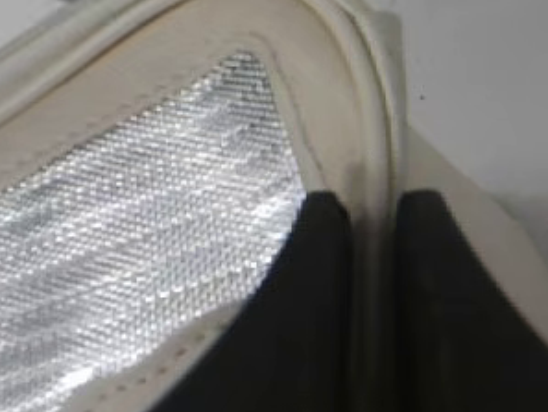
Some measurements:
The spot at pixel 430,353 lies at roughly 8.3 cm from the camera.
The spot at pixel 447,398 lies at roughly 7.6 cm from the camera.
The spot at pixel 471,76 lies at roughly 24.4 cm from the camera.
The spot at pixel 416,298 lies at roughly 9.3 cm from the camera.
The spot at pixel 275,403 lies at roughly 7.7 cm from the camera.
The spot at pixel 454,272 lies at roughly 9.5 cm from the camera.
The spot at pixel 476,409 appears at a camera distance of 7.4 cm.
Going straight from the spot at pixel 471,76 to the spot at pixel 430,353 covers 17.2 cm.
